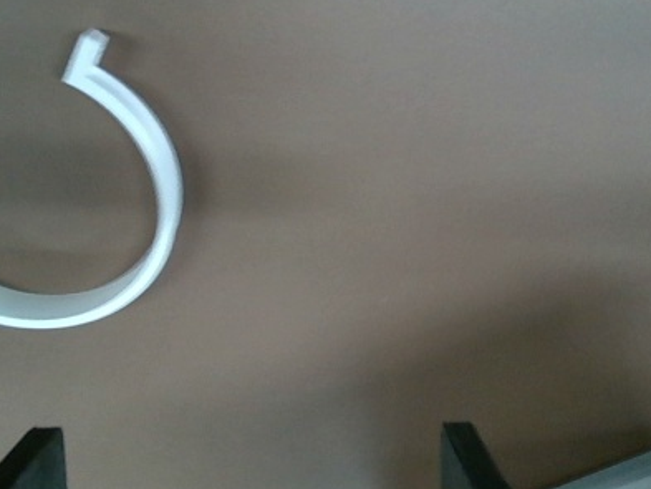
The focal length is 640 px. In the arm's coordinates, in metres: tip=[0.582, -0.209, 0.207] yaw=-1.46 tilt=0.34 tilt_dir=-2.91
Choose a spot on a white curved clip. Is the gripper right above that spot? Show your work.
White curved clip: pixel (166, 189)
Spot straight below the gripper: (259, 150)
Gap right in the image: about -0.051 m
Gap up in the image: about -0.015 m
Image right, in the arm's axes = (cos(yaw), sin(yaw)) = (cos(-1.46), sin(-1.46)) = (0.111, -0.994)
Image up, in the arm's axes = (-sin(yaw), cos(yaw)) = (0.994, 0.111)
Move = gap right * image right + gap up * image up = -0.051 * (0.111, -0.994) + (-0.015) * (0.994, 0.111) = (-0.021, 0.049) m
Goal = tip + move = (0.582, -0.209) + (-0.021, 0.049) = (0.561, -0.160) m
Length of the move = sqrt((-0.021)^2 + 0.049^2) = 0.053 m
Lined up (within 0.02 m)? 0.053 >= 0.02, so no
